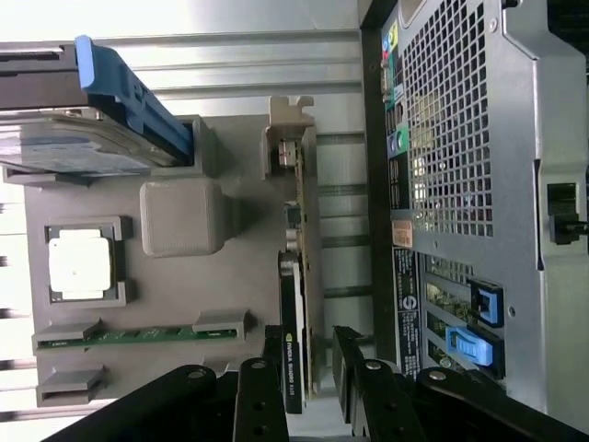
### Give me the depth of the holder tray at column 176, row 305. Measure in inches. Answer in a sentence.
The range from the camera to the holder tray at column 176, row 305 is 10.8 in.

### Depth comparison between the gpu and the surface at column 117, row 375: which is farther? Answer in a sentence.
Of the gpu and the surface at column 117, row 375, the more remote from the camera is the surface at column 117, row 375.

### The surface at column 59, row 392 closer than 21 in to the lens?
Yes.

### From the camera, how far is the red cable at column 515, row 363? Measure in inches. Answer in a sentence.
I can't find the red cable in this picture.

